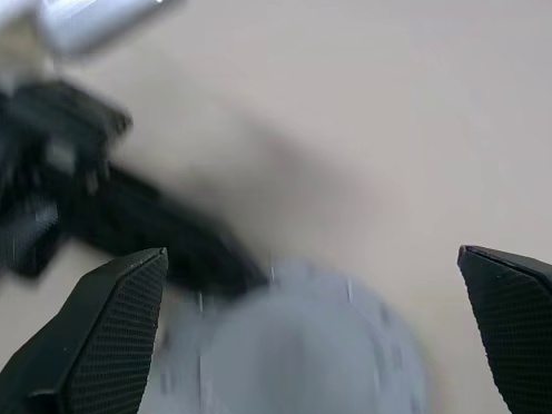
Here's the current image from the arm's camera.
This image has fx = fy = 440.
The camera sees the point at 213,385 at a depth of 16.1 cm.
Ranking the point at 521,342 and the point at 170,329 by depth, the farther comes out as the point at 170,329.
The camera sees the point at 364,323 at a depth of 17.2 cm.
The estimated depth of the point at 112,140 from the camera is 12.4 cm.
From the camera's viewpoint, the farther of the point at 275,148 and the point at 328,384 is the point at 275,148.
